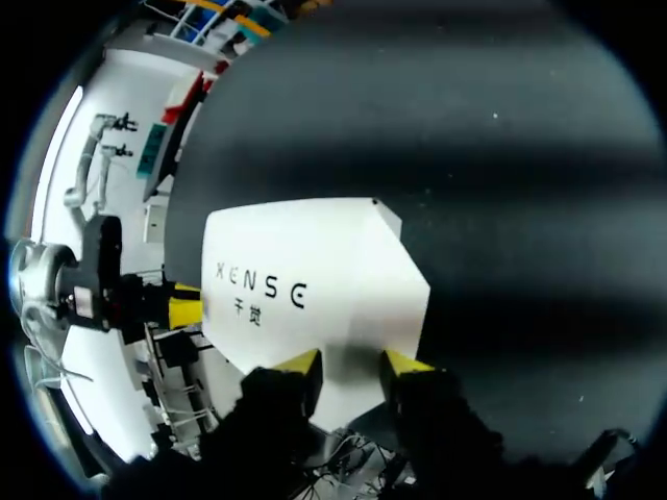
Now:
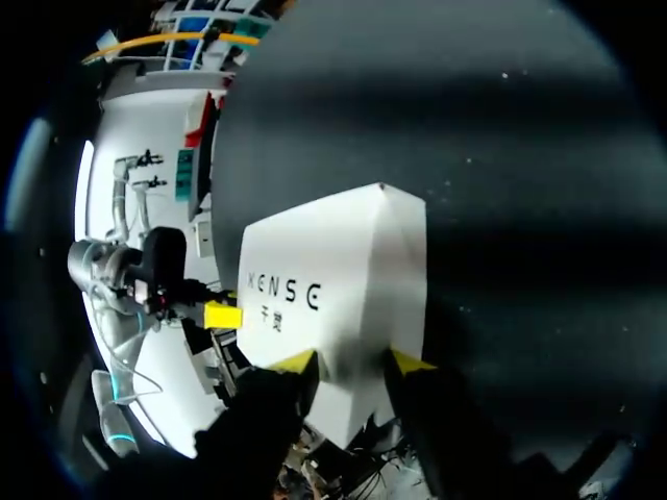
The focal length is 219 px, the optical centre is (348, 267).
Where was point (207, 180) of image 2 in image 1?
[173, 163]
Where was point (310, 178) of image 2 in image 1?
[290, 177]
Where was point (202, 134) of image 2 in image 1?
[181, 113]
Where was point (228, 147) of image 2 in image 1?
[207, 131]
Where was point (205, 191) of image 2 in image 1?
[167, 173]
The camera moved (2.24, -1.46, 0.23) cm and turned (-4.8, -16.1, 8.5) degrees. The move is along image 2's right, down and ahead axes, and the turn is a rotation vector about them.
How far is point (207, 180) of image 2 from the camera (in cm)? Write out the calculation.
Match in image 1: (173, 163)
Lens distortion: too large to triangulate
Depth by eye ~ 101.2 cm
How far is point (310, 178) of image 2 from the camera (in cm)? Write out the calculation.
Match in image 1: (290, 177)
Lens distortion: too large to triangulate
Depth by eye ~ 19.7 cm
